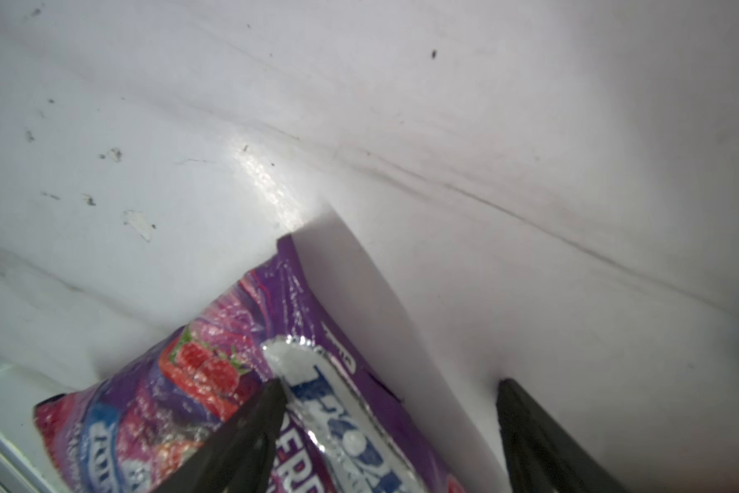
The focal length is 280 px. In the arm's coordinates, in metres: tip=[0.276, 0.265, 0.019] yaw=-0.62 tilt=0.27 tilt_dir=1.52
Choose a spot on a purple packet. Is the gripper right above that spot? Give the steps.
Purple packet: pixel (120, 431)
Going straight down, the gripper lands at: (391, 397)
Gap right in the image ≈ -0.091 m
Gap up in the image ≈ -0.011 m
Image right, in the arm's axes = (cos(yaw), sin(yaw)) = (cos(-0.62), sin(-0.62)) = (0.814, -0.581)
Image up, in the arm's axes = (-sin(yaw), cos(yaw)) = (0.581, 0.814)
Move = gap right × image right + gap up × image up = -0.091 × (0.814, -0.581) + (-0.011) × (0.581, 0.814) = (-0.080, 0.044) m
Target = tip + move = (0.276, 0.265) + (-0.080, 0.044) = (0.196, 0.309) m
Distance to move = √((-0.080)² + 0.044²) = 0.091 m
Lined up (within 0.02 m)? 0.091 ≥ 0.02, so no
